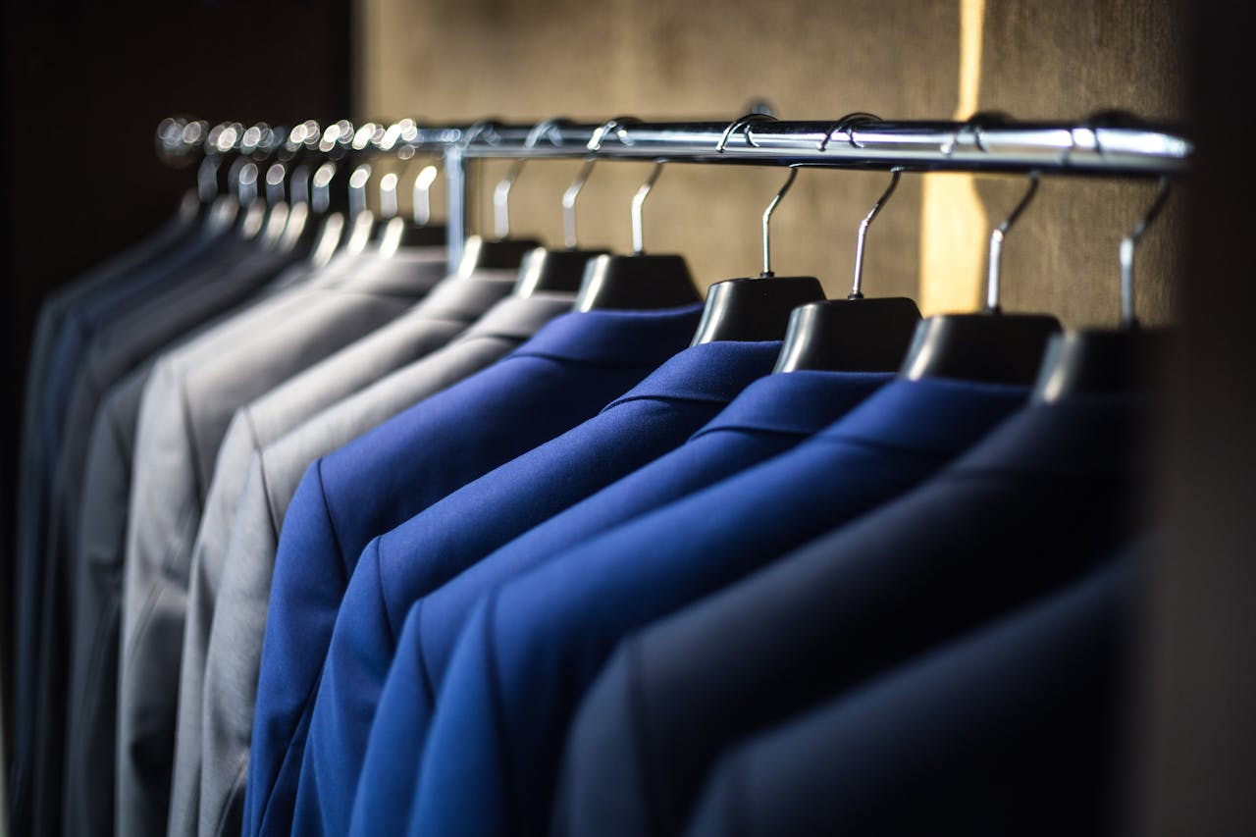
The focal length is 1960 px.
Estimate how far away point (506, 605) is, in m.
1.225
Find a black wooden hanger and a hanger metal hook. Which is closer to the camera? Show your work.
Black wooden hanger: at (852, 314), depth ≈ 143.3 cm
Hanger metal hook: at (1129, 254), depth ≈ 119.1 cm
Compare the depths: 119.1 < 143.3
Closer to the camera: hanger metal hook
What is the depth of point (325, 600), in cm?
157.8
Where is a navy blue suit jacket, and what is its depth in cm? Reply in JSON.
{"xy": [582, 522], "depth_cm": 131.0}
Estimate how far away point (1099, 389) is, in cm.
118.4
